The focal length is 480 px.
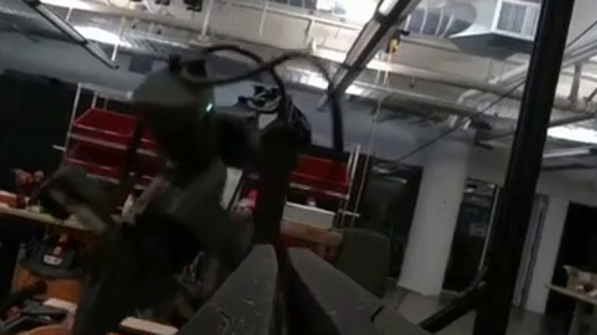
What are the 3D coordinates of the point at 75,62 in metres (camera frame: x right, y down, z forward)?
(-2.332, -1.104, 4.784)

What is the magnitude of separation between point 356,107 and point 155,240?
15.657ft

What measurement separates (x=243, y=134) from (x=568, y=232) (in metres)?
5.29

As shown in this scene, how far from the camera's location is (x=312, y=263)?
0.306ft

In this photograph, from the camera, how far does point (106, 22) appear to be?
454.0 centimetres

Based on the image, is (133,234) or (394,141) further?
(394,141)

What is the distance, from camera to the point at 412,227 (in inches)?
195.09

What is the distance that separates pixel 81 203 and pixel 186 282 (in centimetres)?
10.2

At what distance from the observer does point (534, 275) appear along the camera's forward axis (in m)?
4.91

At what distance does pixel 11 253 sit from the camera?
2.87 meters

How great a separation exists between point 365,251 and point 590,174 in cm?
307.5

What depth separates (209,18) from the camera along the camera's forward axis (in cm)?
438.4

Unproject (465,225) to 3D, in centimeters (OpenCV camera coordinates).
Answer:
(165.9, 59.1, 498.4)

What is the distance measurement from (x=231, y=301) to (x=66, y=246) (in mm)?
3171

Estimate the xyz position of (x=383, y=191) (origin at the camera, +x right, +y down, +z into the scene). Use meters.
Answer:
(0.836, 0.250, 4.942)

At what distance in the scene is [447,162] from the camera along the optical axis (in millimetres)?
5056

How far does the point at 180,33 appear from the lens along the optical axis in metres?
4.56

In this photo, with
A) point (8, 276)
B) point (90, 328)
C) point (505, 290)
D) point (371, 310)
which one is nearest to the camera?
point (371, 310)

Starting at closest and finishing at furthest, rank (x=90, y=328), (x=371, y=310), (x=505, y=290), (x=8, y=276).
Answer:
1. (x=371, y=310)
2. (x=90, y=328)
3. (x=505, y=290)
4. (x=8, y=276)

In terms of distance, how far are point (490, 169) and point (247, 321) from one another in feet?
17.68

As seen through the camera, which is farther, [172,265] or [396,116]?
[396,116]

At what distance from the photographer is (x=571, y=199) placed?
5.01 meters

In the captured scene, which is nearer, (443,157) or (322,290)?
(322,290)
